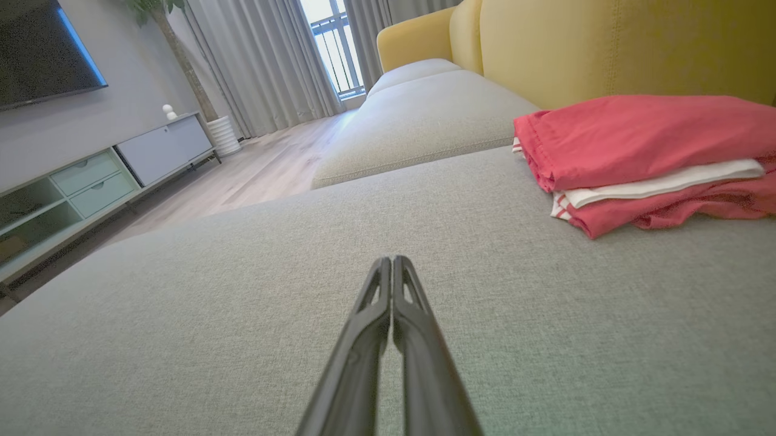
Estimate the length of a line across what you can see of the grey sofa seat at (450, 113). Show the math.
Real size ≈ 47.4 cm
Opposite edges: (336, 140), (521, 98)
Size in pixels = √((521 − 336)² + (140 − 98)²) = 190 px
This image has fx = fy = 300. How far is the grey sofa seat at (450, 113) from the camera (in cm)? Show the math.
Distance from the camera = focal length × real size / size in pixels = 300 × 47.4 / 190 = 74.8 cm
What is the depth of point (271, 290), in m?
0.255
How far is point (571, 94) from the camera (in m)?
0.564
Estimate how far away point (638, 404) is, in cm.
13.2
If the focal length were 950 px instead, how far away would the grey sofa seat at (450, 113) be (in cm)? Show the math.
Distance from the camera = focal length × real size / size in pixels = 950 × 47.4 / 190 = 237.0 cm
